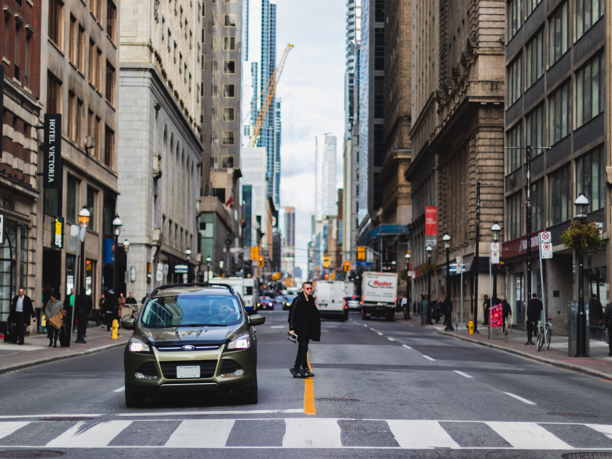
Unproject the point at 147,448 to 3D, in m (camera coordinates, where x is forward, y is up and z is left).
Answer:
(8.94, -2.36, 1.70)

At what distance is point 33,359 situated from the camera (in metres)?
21.7

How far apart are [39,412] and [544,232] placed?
1991cm

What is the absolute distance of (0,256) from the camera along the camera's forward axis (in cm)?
3111

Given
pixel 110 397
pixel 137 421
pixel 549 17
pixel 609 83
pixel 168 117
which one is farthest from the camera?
pixel 168 117

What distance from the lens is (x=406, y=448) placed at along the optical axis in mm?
8968

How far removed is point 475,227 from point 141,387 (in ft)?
134

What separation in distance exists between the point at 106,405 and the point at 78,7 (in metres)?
33.9

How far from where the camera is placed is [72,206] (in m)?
41.4

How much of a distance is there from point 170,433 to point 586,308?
1831 centimetres

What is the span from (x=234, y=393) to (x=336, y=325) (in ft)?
112

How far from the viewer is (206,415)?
11410mm

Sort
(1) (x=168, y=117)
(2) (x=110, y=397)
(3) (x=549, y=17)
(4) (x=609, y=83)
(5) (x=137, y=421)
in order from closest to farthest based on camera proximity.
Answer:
1. (5) (x=137, y=421)
2. (2) (x=110, y=397)
3. (4) (x=609, y=83)
4. (3) (x=549, y=17)
5. (1) (x=168, y=117)

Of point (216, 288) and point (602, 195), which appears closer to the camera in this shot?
point (216, 288)

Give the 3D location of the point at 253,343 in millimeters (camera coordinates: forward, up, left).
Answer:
(12468, -1717, 788)

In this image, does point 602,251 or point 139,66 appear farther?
point 139,66

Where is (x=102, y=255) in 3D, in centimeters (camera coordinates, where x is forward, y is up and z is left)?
(4772, -148, 1169)

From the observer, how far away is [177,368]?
37.9ft

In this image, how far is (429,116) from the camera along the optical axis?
7841 cm

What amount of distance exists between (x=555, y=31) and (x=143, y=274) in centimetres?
3156

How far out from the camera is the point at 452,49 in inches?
2605

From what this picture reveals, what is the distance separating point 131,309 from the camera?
4483 centimetres

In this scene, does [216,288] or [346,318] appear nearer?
[216,288]
